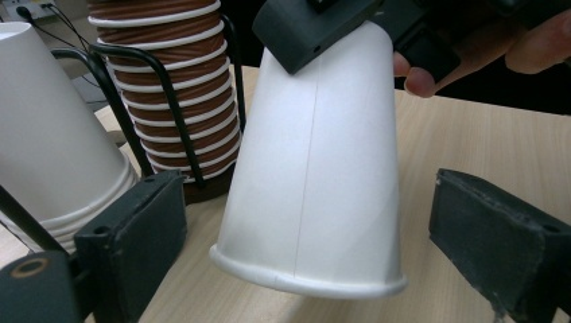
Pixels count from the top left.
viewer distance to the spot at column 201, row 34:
19.3 cm
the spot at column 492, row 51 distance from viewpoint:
14.7 cm
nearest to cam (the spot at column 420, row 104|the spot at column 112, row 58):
the spot at column 112, row 58
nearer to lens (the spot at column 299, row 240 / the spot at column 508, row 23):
the spot at column 299, row 240
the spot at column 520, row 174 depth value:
25.2 cm
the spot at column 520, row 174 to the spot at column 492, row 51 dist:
15.9 cm
